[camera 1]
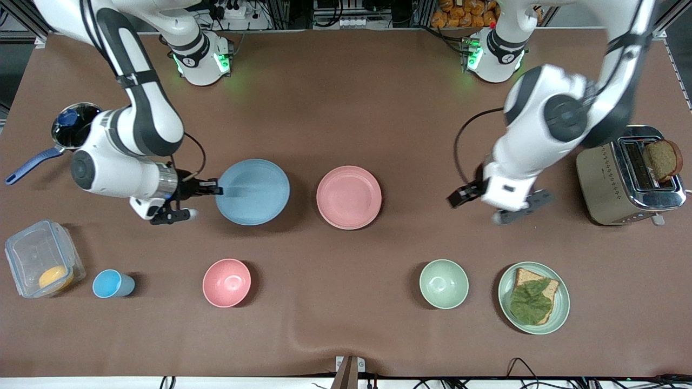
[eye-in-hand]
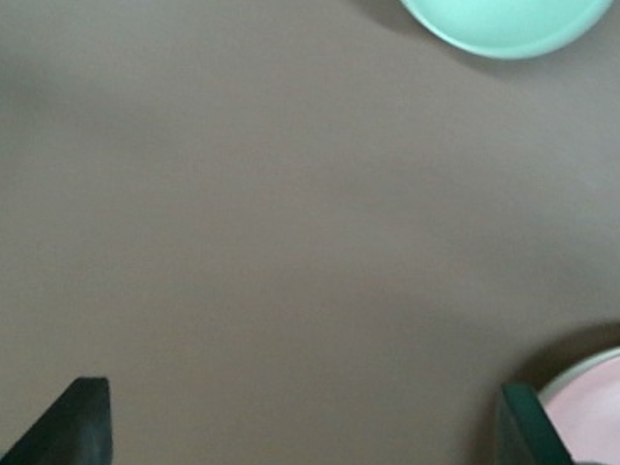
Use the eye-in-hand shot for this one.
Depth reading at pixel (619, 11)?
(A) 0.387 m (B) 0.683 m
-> A
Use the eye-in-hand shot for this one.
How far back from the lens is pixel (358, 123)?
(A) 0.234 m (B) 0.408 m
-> B
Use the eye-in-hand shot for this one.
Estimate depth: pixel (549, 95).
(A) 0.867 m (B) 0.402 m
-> B
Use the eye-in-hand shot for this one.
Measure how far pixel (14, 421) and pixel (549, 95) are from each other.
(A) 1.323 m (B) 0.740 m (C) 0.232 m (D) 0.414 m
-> D
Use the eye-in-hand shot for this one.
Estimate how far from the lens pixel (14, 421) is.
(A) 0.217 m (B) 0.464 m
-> B
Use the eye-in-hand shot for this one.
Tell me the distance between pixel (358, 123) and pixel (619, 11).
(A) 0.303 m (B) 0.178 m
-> B
